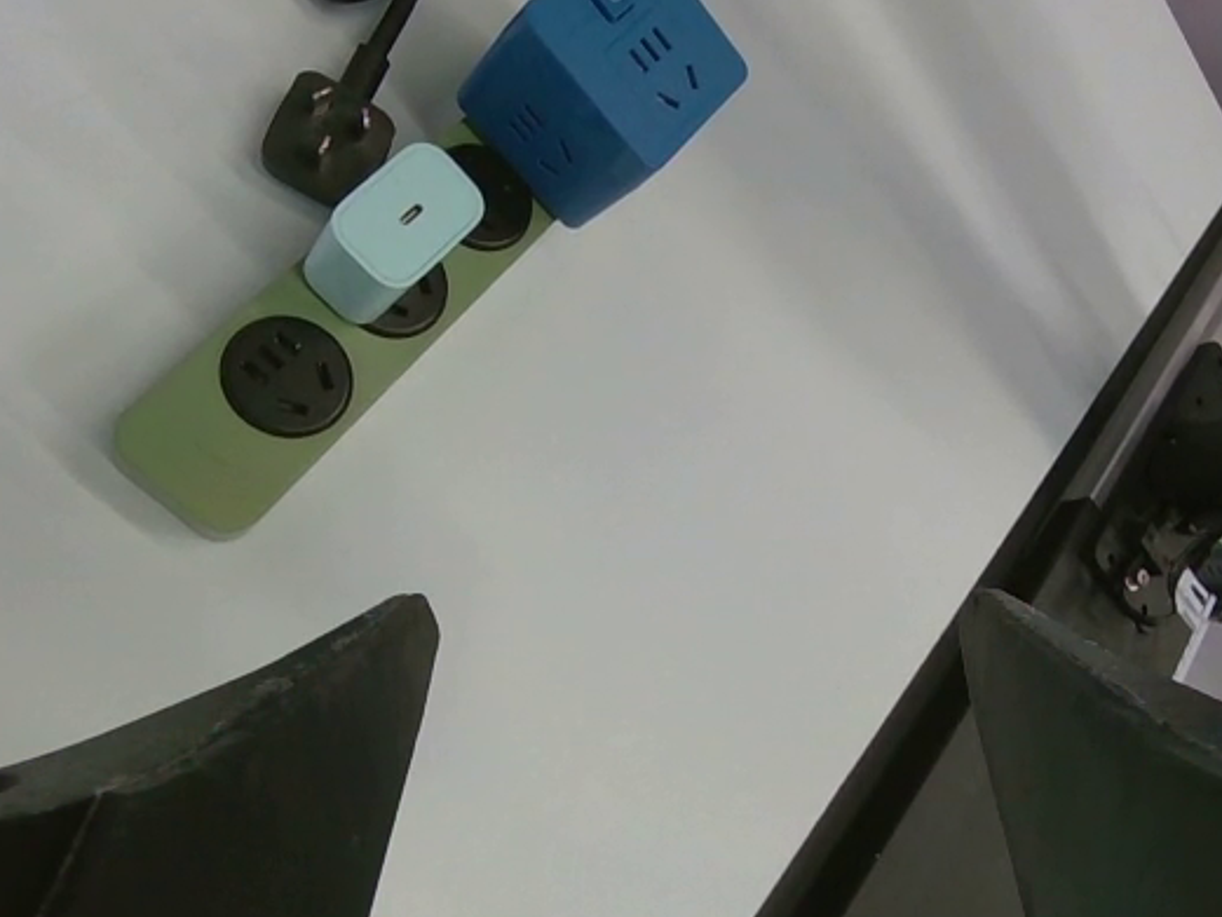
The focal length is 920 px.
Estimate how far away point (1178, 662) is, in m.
0.539
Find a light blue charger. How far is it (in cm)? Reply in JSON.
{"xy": [392, 226], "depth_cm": 25.2}
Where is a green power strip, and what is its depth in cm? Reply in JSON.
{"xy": [270, 420], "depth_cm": 26.9}
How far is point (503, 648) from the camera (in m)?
0.331
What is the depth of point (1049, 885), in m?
0.114
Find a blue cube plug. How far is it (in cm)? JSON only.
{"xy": [599, 80], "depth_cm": 27.1}
